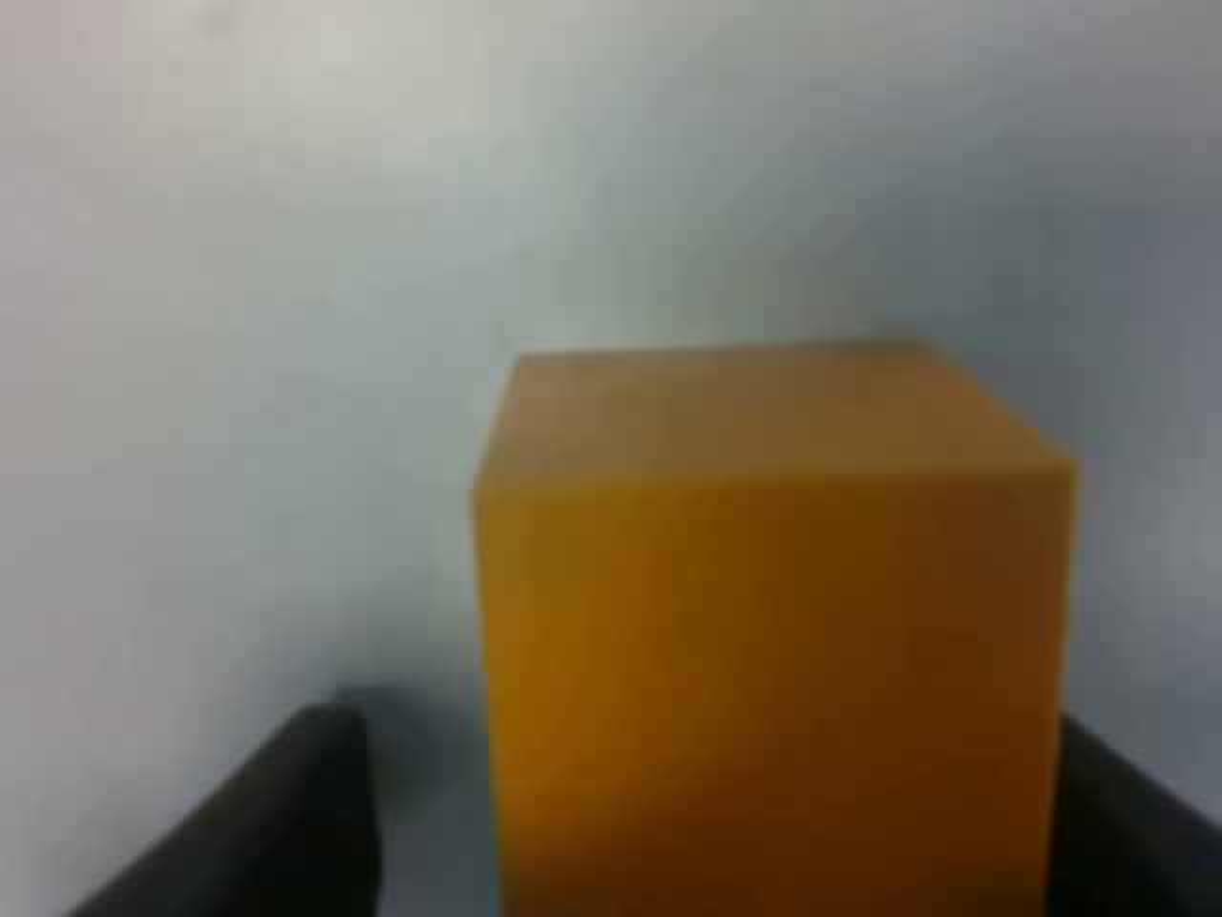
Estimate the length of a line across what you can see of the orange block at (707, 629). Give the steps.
Physical size ≈ 4.3 cm
Edge pixels: (485, 629), (1064, 629)
Size in the image = 1064 - 485 = 579 px
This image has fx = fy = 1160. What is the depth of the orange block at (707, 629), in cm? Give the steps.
Depth = focal length · physical size / size in the image = 1160 · 4.3 / 579 = 8.6 cm
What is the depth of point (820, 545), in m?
0.085
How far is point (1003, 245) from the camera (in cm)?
10.9
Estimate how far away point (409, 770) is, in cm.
12.5
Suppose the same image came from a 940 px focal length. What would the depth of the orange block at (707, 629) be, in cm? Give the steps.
Depth = focal length · physical size / size in the image = 940 · 4.3 / 579 = 7.0 cm
